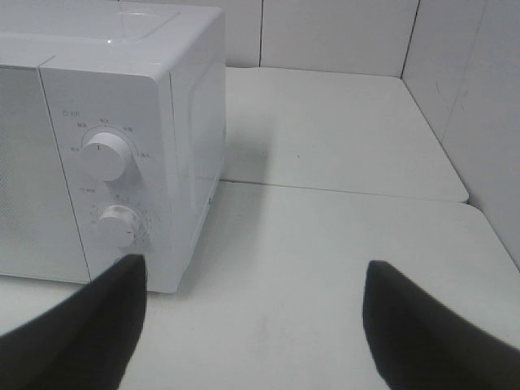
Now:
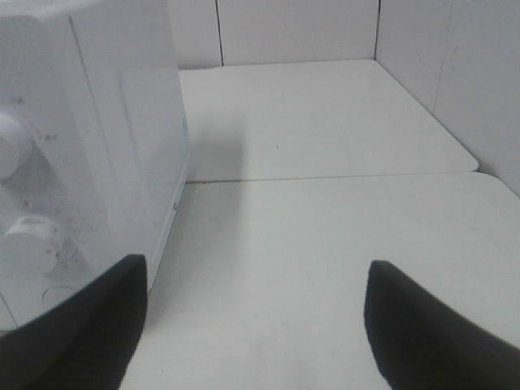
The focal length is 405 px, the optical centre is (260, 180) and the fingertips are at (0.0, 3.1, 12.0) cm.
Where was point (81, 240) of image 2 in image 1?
[150, 226]
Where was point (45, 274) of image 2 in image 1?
[119, 247]
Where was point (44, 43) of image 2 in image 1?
[153, 94]
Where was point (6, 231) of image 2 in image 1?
[101, 214]
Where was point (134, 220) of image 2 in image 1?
[184, 214]
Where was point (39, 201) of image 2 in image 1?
[127, 196]
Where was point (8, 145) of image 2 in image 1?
[120, 159]
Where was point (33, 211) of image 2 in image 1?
[122, 202]
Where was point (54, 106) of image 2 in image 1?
[151, 135]
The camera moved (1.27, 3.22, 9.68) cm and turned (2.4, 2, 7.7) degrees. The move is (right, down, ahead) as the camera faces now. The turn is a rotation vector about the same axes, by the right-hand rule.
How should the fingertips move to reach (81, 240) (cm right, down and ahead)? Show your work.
Match in image 1: (150, 226)
Lens distortion: small
Corrected for the turn = (150, 226) rotated by (-2.4, -2, -7.7) degrees = (142, 259)
Shift in x = 142 - 81 = 61 px
Pixels from centre = 142 - 260 = -118 px
Depth = (focal length × move right - pixels from centre × move ahead) / shift = (405 × 1.27 - (-118) × 9.68) / 61 = (514.35 - (-1142.24)) / 61 = 1656.59 / 61 = 27.2 cm
Right of the camera = (x - centre x) × depth / focal length = (81 - 260) × 27.2 / 405 = -12.0 cm
Down from the camera = (y - centre y) × depth / focal length = (240 - 180) × 27.2 / 405 = 4.0 cm
From the fingertips = (right, down, depth) - fingertips = (-12.0, 4.0, 27.2) - (0.0, 3.1, 12.0) = (-12.0, 0.9, 15.2) cm
Would the fingertips close on that exact spot? no
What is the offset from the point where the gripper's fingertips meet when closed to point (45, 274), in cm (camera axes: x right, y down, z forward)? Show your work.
Match in image 1: (119, 247)
Lens distortion: small
Corrected for the turn = (119, 247) rotated by (-2.4, -2, -7.7) degrees = (113, 285)
Shift in x = 113 - 45 = 68 px
Pixels from centre = 113 - 260 = -147 px
Depth = (focal length × move right - pixels from centre × move ahead) / shift = (405 × 1.27 - (-147) × 9.68) / 68 = (514.35 - (-1422.96)) / 68 = 1937.31 / 68 = 28.5 cm
Right of the camera ≈ -15.0 cm
Down from the camera ≈ 6.5 cm
From the fingertips = (right, down, depth) - fingertips = (-15.0, 6.5, 28.5) - (0.0, 3.1, 12.0) = (-15.0, 3.4, 16.5) cm
Would the fingertips close on that exact spot? no
